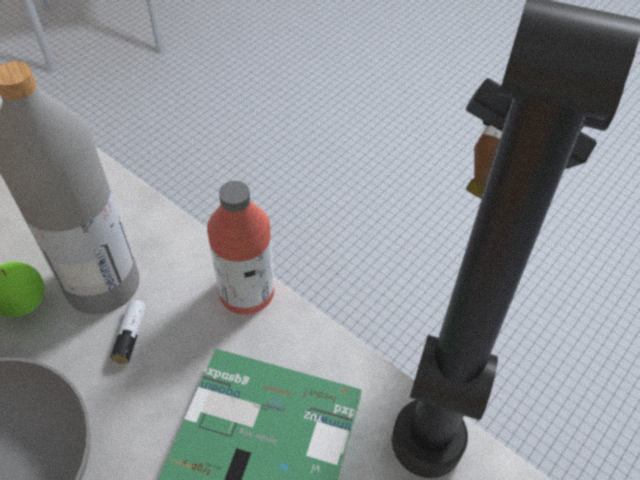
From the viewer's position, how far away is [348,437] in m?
0.669

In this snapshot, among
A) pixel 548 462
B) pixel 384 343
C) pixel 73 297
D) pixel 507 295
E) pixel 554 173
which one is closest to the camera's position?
pixel 554 173

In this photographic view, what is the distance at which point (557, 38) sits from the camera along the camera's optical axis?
1.149 ft

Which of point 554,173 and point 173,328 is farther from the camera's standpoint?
point 173,328

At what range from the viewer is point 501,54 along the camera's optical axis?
2.471m

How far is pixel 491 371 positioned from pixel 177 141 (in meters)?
1.787

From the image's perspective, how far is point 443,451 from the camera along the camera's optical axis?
0.649 m

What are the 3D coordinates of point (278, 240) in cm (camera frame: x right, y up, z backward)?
(-11.9, -0.1, -193.5)

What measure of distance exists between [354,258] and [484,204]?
4.799 feet

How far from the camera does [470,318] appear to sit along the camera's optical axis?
19.33 inches

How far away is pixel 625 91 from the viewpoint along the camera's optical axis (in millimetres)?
2358

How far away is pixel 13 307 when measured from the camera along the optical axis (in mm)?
736

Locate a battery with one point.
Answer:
(128, 332)

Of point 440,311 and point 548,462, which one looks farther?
point 440,311

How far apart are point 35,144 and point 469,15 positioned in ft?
7.660

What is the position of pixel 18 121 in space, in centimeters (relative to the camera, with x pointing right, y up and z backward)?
(-25.5, 10.0, -56.8)

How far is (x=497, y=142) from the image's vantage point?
2.624ft

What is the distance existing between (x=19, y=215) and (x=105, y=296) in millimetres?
204
